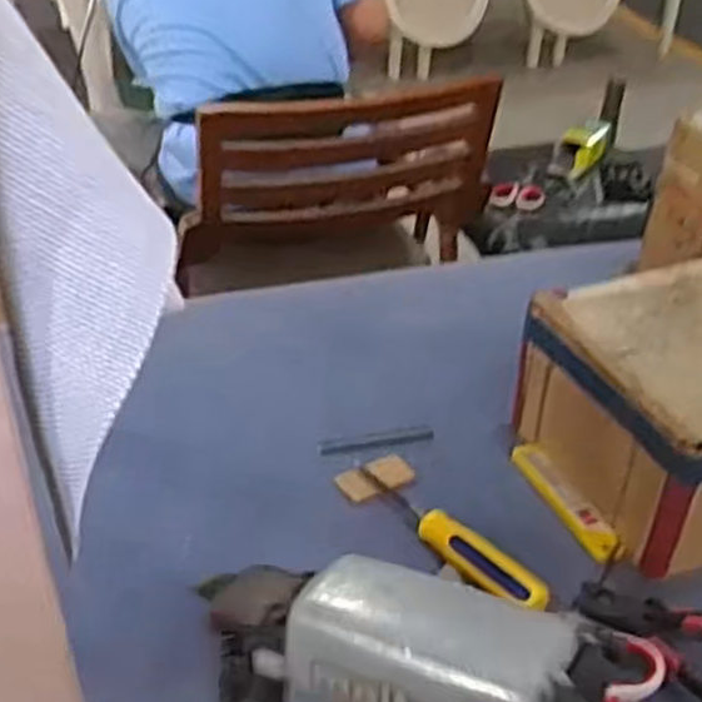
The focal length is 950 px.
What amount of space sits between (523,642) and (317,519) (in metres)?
0.505

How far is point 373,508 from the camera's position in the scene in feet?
2.477

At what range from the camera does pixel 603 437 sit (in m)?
0.738

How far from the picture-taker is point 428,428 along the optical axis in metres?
0.837

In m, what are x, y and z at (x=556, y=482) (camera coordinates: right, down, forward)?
(0.167, 0.108, 0.771)

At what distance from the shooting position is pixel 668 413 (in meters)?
0.666

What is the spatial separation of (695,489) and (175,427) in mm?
421

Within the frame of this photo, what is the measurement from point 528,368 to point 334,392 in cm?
17.8

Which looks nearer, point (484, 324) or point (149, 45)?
point (484, 324)

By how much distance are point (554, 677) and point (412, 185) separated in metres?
1.477

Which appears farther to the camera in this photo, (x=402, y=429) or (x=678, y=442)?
(x=402, y=429)

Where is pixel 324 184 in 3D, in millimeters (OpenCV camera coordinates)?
(-45, -277, 1677)

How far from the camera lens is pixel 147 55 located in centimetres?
183.3

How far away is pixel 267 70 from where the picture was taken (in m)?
1.845

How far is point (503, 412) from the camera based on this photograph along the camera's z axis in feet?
2.796

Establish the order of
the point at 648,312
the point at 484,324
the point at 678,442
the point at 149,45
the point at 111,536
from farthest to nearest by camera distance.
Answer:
the point at 149,45 → the point at 484,324 → the point at 648,312 → the point at 111,536 → the point at 678,442

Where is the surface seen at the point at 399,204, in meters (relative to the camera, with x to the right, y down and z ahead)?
(0.083, -0.244, 1.679)

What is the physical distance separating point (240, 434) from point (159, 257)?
1.761 ft

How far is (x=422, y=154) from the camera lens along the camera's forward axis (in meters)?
1.649

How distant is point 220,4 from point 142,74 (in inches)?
7.93

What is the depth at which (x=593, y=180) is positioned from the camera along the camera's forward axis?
206.1 cm

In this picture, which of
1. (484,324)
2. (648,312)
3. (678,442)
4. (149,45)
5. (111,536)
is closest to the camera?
(678,442)
